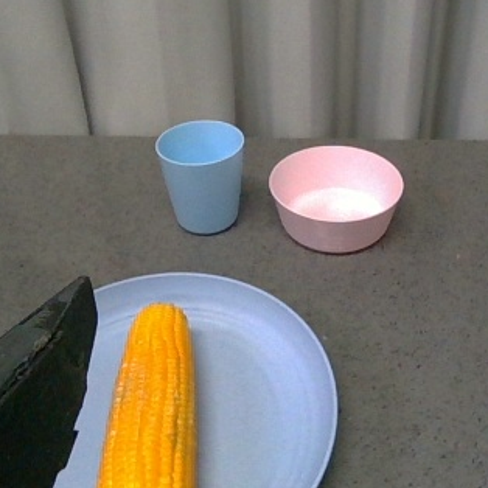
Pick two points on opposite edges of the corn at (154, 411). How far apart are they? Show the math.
Physical size ≈ 4.8 cm
Opposite edges: (111, 411), (195, 411)
Size in pixels = 195 − 111 = 84 px
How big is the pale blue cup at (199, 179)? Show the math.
Physical size ≈ 10.5 cm
Opposite edges: (199, 122), (199, 233)
Size in pixels = 233 − 122 = 111 px
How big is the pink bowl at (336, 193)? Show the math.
Physical size ≈ 11.3 cm
Opposite edges: (275, 199), (398, 199)
Size in pixels = 398 − 275 = 123 px
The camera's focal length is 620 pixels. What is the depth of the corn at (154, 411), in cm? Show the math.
Depth = focal length × physical size ÷ size in pixels = 620 × 4.8 ÷ 84 = 35.4 cm
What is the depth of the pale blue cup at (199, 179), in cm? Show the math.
Depth = focal length × physical size ÷ size in pixels = 620 × 10.5 ÷ 111 = 58.6 cm
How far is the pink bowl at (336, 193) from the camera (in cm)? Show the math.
Depth = focal length × physical size ÷ size in pixels = 620 × 11.3 ÷ 123 = 57.0 cm
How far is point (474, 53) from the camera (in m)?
0.68
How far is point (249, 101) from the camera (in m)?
0.72
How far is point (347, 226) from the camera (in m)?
0.52
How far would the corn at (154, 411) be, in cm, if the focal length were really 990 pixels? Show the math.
Depth = focal length × physical size ÷ size in pixels = 990 × 4.8 ÷ 84 = 56.6 cm
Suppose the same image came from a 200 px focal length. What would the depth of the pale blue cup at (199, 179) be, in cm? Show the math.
Depth = focal length × physical size ÷ size in pixels = 200 × 10.5 ÷ 111 = 18.9 cm
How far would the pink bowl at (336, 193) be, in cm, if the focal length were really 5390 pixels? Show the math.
Depth = focal length × physical size ÷ size in pixels = 5390 × 11.3 ÷ 123 = 495.2 cm
